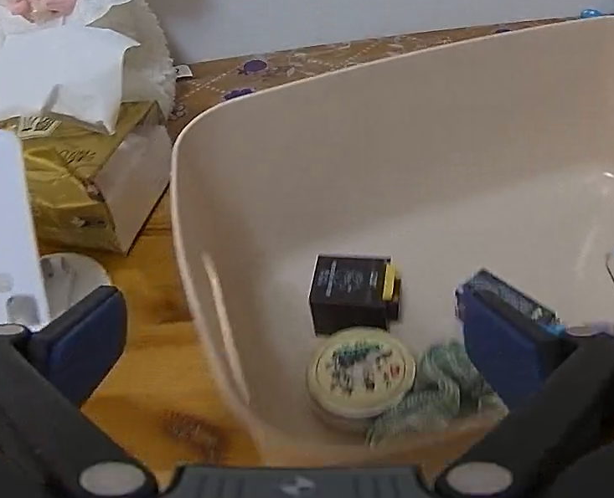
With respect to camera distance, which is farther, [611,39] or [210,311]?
[611,39]

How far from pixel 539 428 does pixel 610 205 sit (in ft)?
1.120

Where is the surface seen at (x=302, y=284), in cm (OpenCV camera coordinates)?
(-0.2, 2.0, 35.9)

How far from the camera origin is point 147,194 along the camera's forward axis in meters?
0.416

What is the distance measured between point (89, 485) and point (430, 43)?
1.842ft

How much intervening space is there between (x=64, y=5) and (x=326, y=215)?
0.832ft

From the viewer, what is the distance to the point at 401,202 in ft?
1.200

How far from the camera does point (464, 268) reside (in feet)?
1.152

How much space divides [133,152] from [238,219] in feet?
0.357

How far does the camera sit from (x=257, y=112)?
0.301 m

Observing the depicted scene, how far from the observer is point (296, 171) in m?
0.331

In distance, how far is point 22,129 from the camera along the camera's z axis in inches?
15.16

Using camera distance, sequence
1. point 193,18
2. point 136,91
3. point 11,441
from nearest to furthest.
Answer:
point 11,441
point 136,91
point 193,18

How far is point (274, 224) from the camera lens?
0.349 meters

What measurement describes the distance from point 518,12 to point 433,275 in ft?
1.183

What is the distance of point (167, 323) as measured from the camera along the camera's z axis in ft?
1.159

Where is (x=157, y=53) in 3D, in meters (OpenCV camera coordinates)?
(-0.126, -0.161, 0.495)

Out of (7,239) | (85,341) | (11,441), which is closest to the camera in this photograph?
(11,441)

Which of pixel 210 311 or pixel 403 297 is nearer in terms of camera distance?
pixel 210 311

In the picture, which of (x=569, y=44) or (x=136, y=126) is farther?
(x=136, y=126)

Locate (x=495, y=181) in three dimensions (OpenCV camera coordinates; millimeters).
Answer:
(117, -40, 375)

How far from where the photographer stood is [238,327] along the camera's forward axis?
296 millimetres

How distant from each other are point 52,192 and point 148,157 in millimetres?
73
